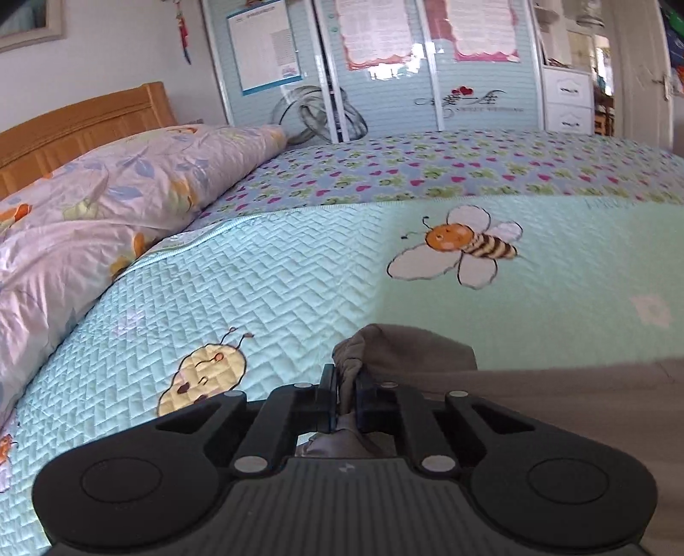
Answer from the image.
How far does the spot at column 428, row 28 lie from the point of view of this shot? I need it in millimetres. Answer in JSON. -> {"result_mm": 1362}
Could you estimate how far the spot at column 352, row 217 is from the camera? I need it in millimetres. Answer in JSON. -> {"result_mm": 459}
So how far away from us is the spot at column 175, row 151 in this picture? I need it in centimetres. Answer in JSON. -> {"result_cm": 65.0}
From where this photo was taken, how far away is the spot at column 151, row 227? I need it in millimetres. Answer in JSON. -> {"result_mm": 506}
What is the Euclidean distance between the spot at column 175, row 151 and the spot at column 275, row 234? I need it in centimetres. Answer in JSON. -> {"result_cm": 45.6}
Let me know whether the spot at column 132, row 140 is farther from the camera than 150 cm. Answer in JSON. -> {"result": false}
